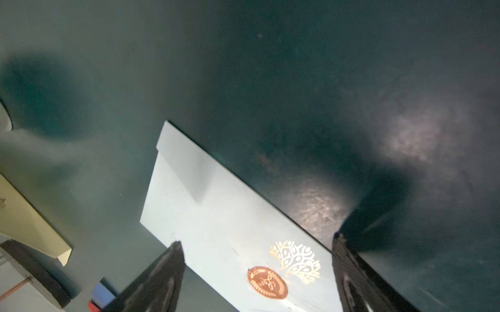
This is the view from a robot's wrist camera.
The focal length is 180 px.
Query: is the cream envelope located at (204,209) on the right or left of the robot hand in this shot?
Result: left
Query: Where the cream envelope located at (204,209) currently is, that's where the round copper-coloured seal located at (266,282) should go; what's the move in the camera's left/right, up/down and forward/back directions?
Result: 4.4 cm left, 4.7 cm up, 0.1 cm forward
